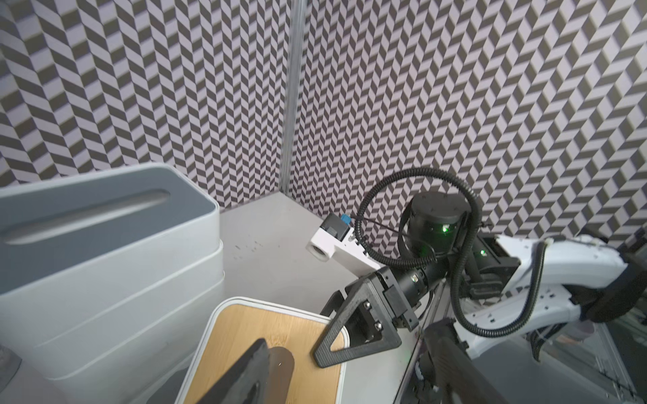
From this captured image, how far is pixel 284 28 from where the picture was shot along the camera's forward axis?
0.718 metres

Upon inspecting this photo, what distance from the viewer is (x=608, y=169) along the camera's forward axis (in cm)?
48.6

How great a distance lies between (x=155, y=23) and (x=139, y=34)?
0.041 m

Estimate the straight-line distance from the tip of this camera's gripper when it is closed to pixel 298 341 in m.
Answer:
0.130

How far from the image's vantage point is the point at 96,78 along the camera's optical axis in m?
0.438

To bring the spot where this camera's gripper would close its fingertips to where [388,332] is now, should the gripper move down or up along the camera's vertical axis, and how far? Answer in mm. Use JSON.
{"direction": "down", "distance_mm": 55}

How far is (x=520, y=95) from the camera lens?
52.1 cm

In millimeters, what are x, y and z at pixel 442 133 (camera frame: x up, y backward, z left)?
(210, -631, -287)

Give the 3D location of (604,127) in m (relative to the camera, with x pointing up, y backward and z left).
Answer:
(0.170, -0.468, -0.548)

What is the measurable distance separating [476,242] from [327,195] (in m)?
0.676

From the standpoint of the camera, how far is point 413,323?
22.6cm

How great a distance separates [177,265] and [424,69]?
2.232 feet

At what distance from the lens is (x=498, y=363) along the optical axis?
0.567 meters

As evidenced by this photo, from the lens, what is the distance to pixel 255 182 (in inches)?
35.32

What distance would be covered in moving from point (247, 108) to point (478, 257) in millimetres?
749

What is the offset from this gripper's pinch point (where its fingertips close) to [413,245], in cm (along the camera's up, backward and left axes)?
(1.6, -16.7, -8.6)

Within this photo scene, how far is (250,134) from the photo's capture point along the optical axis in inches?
31.04

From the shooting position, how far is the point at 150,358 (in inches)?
11.93

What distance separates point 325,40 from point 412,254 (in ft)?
2.387

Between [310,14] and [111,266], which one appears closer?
[111,266]

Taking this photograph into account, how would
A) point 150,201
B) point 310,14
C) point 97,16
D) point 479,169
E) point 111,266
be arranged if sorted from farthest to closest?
point 310,14 → point 479,169 → point 97,16 → point 150,201 → point 111,266

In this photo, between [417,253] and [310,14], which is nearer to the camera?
[417,253]

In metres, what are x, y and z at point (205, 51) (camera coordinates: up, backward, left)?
(0.382, -0.567, 0.337)

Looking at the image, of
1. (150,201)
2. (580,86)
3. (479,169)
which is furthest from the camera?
(479,169)

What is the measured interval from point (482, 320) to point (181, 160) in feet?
2.595

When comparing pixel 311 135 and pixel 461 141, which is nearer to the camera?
pixel 461 141

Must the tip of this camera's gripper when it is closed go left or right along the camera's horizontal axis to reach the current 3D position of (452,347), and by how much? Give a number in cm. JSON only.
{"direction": "right", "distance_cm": 4.1}
